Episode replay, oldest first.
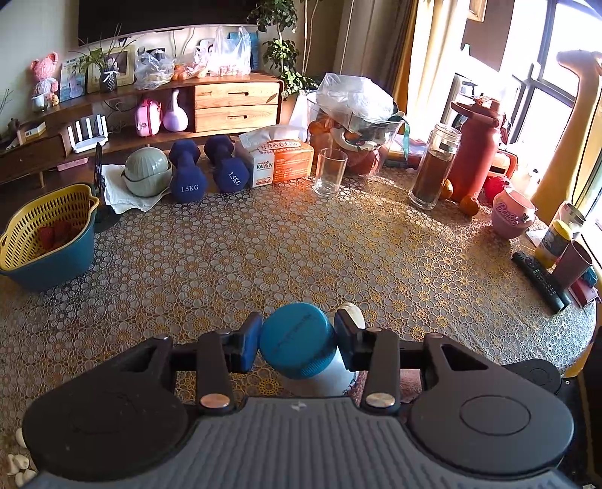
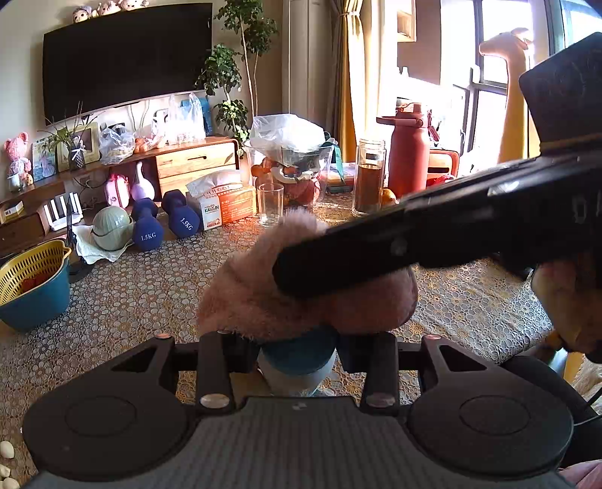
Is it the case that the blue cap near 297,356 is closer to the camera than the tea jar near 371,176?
Yep.
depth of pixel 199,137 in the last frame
Roughly 1612 mm.
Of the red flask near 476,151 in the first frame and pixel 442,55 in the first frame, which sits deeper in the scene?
Pixel 442,55 in the first frame.
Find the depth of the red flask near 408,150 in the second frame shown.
Roughly 583 mm.
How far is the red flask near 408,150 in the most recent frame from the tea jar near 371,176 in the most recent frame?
Roughly 138 mm.
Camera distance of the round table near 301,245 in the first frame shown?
Roughly 405 mm.
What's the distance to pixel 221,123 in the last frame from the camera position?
Roughly 1686 mm.
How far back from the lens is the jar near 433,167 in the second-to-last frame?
Roughly 473 mm.
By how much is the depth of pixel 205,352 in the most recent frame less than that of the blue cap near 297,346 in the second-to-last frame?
36 mm.
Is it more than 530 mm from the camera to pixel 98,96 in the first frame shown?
Yep.
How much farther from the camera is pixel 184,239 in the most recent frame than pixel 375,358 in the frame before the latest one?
432 mm.
